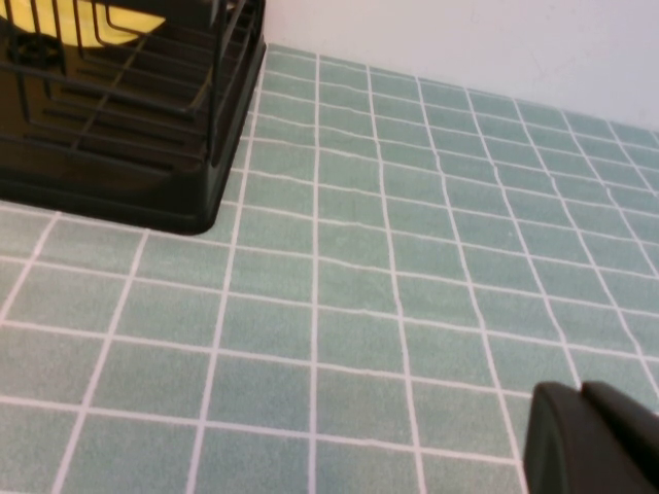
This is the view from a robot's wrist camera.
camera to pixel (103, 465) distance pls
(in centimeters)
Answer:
I'd estimate 24.1 centimeters.
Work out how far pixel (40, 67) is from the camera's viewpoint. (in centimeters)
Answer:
The camera is 40.5 centimeters from pixel (40, 67).
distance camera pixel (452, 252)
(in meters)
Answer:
The depth is 0.387 meters.
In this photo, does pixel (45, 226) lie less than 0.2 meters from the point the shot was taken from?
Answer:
nope
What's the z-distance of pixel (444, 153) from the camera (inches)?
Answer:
18.7 inches.
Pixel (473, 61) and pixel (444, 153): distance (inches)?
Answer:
Somewhere around 5.2 inches.
